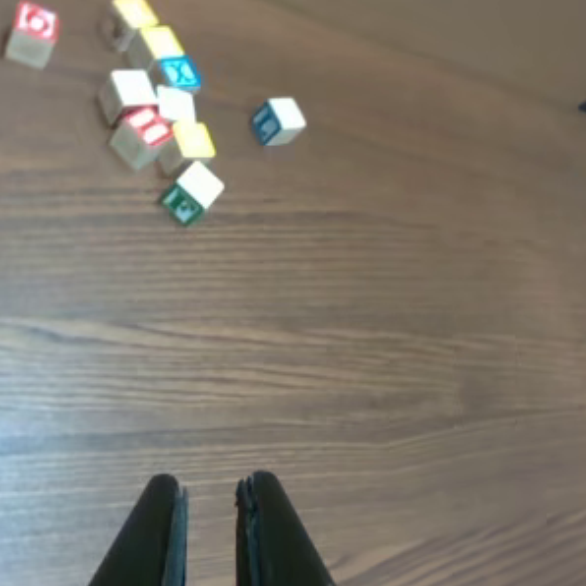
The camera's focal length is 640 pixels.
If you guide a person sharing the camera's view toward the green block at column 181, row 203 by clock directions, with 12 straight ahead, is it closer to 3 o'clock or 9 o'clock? 9 o'clock.
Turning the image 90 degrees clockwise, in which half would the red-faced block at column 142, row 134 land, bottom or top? Top.
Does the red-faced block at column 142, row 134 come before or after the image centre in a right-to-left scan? After.
